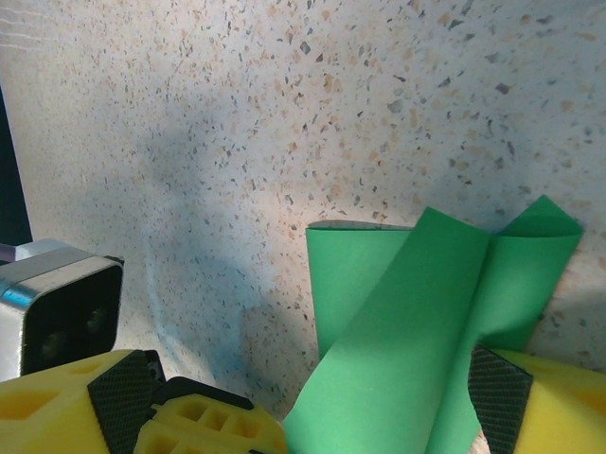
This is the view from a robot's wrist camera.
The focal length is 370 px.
Can you see whether the point at <419, 39> or the point at <264, 234> is farther from the camera?
=> The more distant is the point at <264, 234>.
How far back from the point at <559, 340> is the point at <176, 371> along the optical axis? (in m)
=> 0.167 m, approximately.
Give me the range from the camera to the point at <80, 339>. (in m)
=> I'd say 0.132 m.
Identify the one closer to the camera: the point at <307, 44> or the point at <163, 358>.
=> the point at <307, 44>
Q: distance between the point at <264, 234> and the point at <419, 39>? (in m)
=> Looks like 0.091 m.
Find the distance between the point at <307, 44> and the point at <163, 358>. (in m)
=> Roughly 0.234 m in a straight line.
